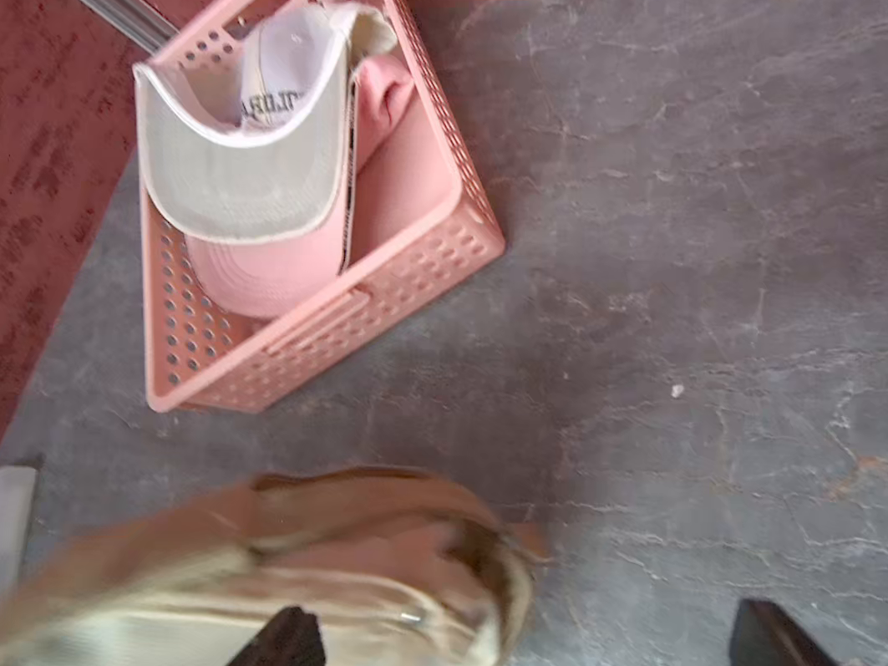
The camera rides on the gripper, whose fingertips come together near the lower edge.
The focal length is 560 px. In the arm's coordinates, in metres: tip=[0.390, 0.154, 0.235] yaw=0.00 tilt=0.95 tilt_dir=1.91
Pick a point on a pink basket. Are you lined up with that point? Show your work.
Pink basket: pixel (420, 239)
Spot straight below the gripper: (708, 600)
Error right in the picture ≈ -0.127 m
Error up in the picture ≈ 0.177 m
Picture right, in the arm's axes = (cos(yaw), sin(yaw)) = (cos(0.00), sin(0.00)) = (1.000, 0.000)
Picture up, in the arm's axes = (-sin(yaw), cos(yaw)) = (0.000, 1.000)
Move = error right × picture right + error up × picture up = -0.127 × (1.000, 0.000) + 0.177 × (0.000, 1.000) = (-0.127, 0.177) m
New position = tip + move = (0.390, 0.154) + (-0.127, 0.177) = (0.263, 0.331) m
Length of the move = √((-0.127)² + 0.177²) = 0.218 m
Lined up (within 0.02 m)? 0.218 ≥ 0.02, so no
